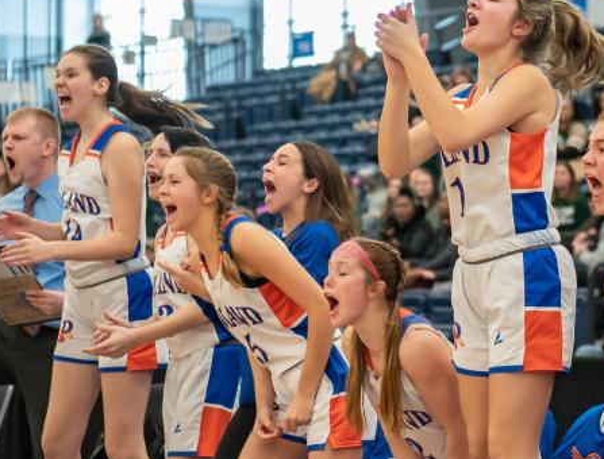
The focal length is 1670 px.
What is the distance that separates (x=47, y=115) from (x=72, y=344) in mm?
948

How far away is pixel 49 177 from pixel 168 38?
666 inches

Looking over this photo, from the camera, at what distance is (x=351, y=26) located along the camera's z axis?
80.0ft

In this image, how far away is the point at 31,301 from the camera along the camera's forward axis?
18.7ft

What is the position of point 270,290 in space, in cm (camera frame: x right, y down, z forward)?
(-9, 17, 474)

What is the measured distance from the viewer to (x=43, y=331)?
5960 mm

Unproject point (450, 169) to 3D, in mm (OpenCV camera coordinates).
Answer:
(381, -154, 4261)

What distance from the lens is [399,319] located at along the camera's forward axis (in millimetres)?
4438

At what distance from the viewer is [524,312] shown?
408 cm

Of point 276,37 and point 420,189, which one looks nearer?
point 420,189

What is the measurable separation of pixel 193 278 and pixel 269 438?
65 centimetres

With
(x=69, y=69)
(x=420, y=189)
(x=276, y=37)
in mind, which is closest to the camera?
(x=69, y=69)

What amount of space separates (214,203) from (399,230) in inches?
278

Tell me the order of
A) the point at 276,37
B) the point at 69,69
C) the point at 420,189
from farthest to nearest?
the point at 276,37, the point at 420,189, the point at 69,69

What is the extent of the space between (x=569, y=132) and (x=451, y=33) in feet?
28.3

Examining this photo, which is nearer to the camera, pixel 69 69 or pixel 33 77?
pixel 69 69

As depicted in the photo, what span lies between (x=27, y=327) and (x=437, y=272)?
5721 millimetres

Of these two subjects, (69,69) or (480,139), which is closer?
(480,139)

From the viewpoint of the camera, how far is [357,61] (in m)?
19.9

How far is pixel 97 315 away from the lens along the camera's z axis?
5449mm

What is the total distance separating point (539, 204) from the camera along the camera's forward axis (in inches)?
164

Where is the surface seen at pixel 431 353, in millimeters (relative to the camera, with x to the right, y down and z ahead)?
(341, 325, 4373)

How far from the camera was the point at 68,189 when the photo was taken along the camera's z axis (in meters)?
5.56
